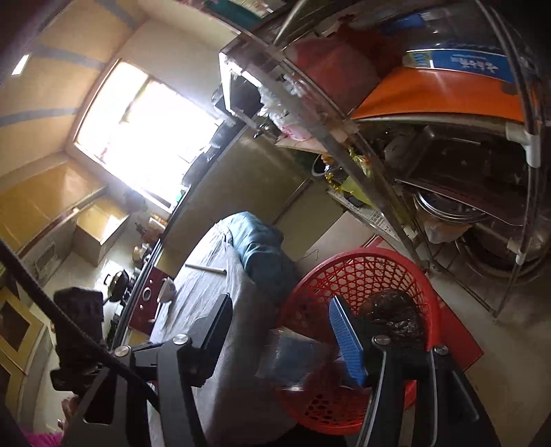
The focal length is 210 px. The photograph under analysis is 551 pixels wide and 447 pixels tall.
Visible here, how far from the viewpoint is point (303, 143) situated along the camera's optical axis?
1.895ft

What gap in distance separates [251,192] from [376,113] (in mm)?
1476

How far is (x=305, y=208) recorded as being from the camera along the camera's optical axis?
5.262ft

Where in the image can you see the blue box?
(293, 358)

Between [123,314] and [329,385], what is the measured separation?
1.222 metres

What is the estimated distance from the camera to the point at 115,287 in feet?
3.998

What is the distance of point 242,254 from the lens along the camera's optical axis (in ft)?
1.371

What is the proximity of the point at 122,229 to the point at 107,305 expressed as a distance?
3.160 feet

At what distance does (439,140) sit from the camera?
327 millimetres

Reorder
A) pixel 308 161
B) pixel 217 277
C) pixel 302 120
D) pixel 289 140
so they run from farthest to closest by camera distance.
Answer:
pixel 308 161, pixel 289 140, pixel 217 277, pixel 302 120

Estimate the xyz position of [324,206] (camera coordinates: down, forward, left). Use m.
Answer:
(-0.249, 1.425, -0.321)

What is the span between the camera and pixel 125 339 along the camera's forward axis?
822 millimetres

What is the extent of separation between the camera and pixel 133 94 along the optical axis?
1.453 metres

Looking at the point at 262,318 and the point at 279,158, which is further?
the point at 279,158

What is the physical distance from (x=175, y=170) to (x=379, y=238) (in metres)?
2.234

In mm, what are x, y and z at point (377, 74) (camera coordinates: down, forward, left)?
(-374, 319, -220)

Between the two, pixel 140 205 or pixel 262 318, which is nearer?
pixel 262 318

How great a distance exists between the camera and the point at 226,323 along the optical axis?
10.1 cm
